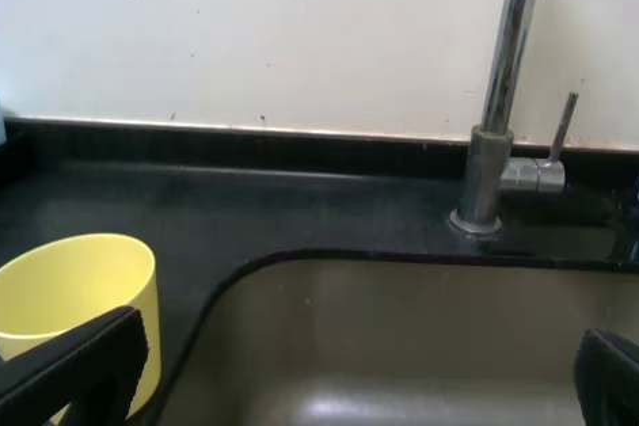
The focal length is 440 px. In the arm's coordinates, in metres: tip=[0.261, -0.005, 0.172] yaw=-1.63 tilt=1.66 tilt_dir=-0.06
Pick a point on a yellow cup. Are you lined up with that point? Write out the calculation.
Yellow cup: pixel (65, 303)
Spot straight below the gripper: below the picture
Offset right in the picture ~ -0.166 m
Offset up in the picture ~ 0.095 m
Picture right, in the arm's axes = (cos(yaw), sin(yaw)) = (cos(-1.63), sin(-1.63)) = (-0.059, -0.998)
Picture up, in the arm's axes = (-sin(yaw), cos(yaw)) = (0.998, -0.059)
Move = offset right * picture right + offset up * picture up = -0.166 * (-0.059, -0.998) + 0.095 * (0.998, -0.059) = (0.105, 0.160) m
Target = tip + move = (0.261, -0.005) + (0.105, 0.160) = (0.366, 0.155) m
Length of the move = sqrt(0.105**2 + 0.160**2) = 0.191 m
Lined up (within 0.02 m)? 0.191 >= 0.02, so no
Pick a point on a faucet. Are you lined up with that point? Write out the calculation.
Faucet: pixel (505, 101)
Spot straight below the gripper: below the picture
Offset right in the picture ~ 0.094 m
Offset up in the picture ~ 0.268 m
Picture right, in the arm's axes = (cos(yaw), sin(yaw)) = (cos(-1.63), sin(-1.63)) = (-0.059, -0.998)
Picture up, in the arm's axes = (-sin(yaw), cos(yaw)) = (0.998, -0.059)
Move = offset right * picture right + offset up * picture up = 0.094 * (-0.059, -0.998) + 0.268 * (0.998, -0.059) = (0.262, -0.110) m
Target = tip + move = (0.261, -0.005) + (0.262, -0.110) = (0.523, -0.115) m
Length of the move = sqrt(0.262**2 + (-0.110)**2) = 0.284 m
Lined up (within 0.02 m)? 0.284 >= 0.02, so no
